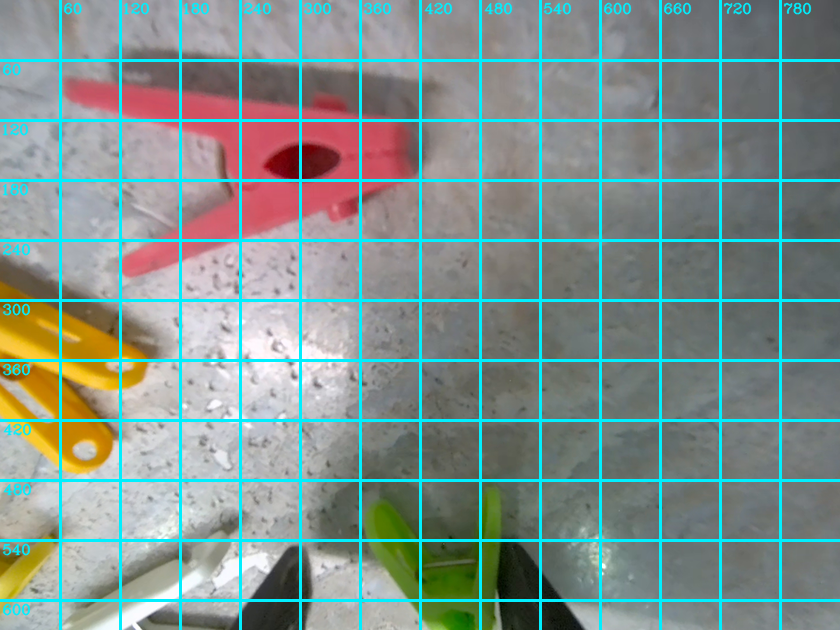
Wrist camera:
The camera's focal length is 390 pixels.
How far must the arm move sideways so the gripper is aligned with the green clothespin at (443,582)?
Right by 1.1 centimeters
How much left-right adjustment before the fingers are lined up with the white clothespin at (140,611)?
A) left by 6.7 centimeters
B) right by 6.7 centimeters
A
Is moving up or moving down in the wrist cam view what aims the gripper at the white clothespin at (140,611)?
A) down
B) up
A
